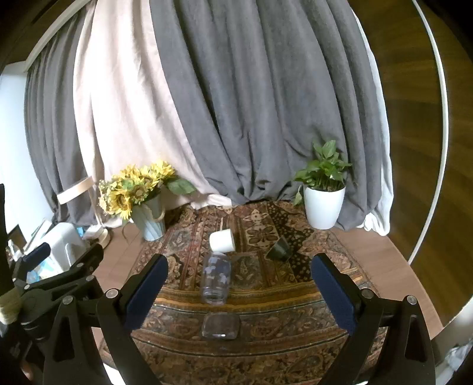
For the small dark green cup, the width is 5.8 cm.
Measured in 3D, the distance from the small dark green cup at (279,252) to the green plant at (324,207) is 19.8 cm.
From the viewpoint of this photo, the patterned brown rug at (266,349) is 25.7 cm away.
